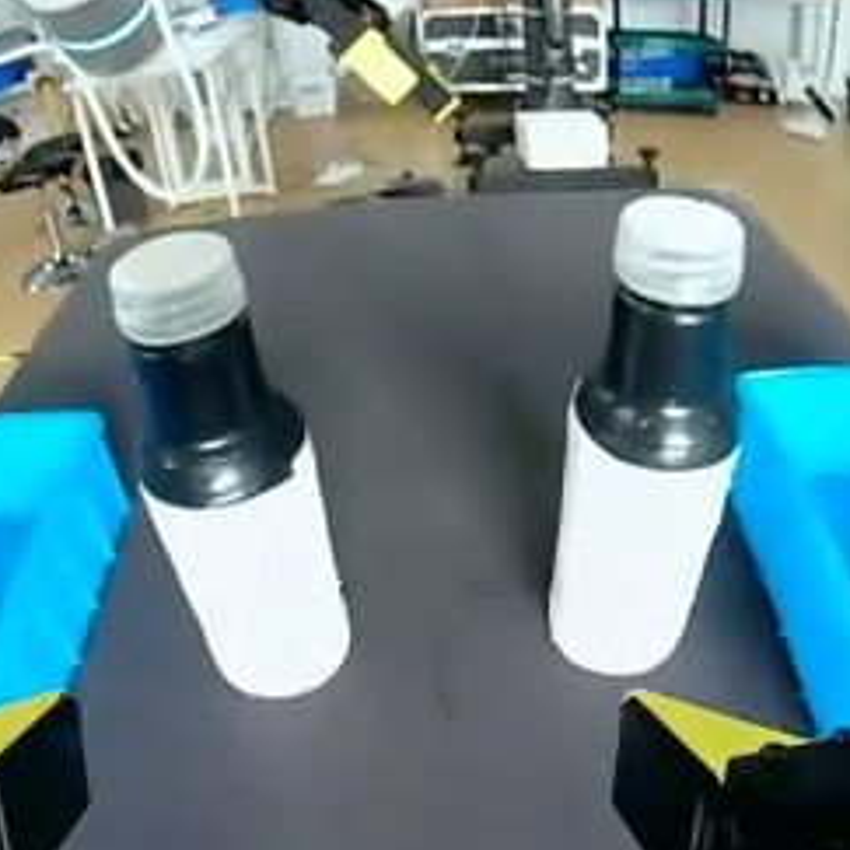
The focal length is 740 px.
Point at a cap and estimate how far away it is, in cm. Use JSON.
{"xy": [676, 257], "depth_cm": 19.4}
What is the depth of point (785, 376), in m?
0.337
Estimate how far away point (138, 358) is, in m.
0.214
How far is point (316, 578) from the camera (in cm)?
28.1
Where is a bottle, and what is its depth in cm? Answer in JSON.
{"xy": [225, 459], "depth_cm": 23.0}
